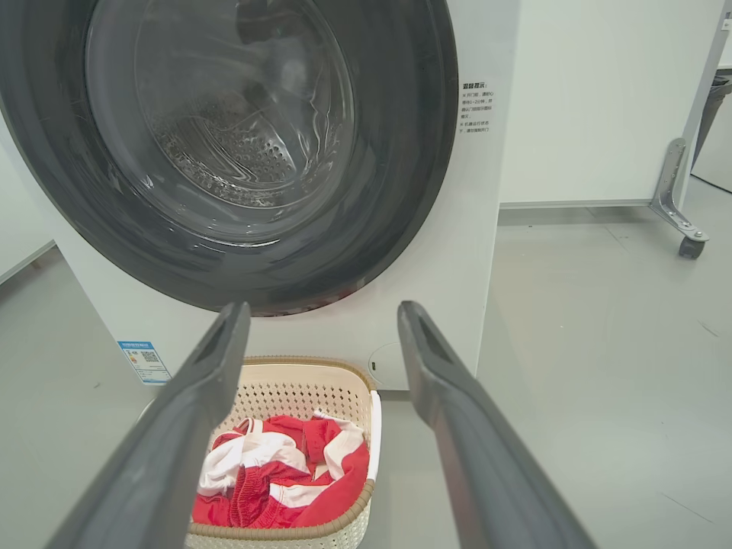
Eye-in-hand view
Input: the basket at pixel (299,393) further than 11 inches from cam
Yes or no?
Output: yes
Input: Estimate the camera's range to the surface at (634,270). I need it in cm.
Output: 94.5 centimeters
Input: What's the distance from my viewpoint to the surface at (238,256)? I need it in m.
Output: 0.502 meters
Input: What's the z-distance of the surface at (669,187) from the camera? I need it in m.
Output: 1.067 meters
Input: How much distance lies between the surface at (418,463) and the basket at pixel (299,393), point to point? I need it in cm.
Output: 20.8 centimeters
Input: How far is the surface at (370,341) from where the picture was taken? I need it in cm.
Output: 58.4 centimeters
